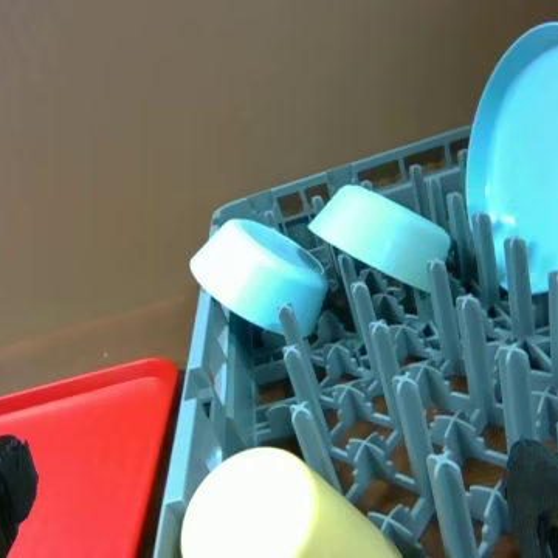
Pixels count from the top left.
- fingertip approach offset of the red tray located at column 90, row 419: 0.291 metres
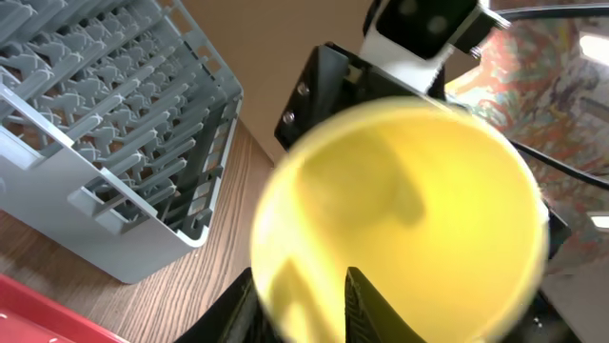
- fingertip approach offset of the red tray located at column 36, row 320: 0.105 metres
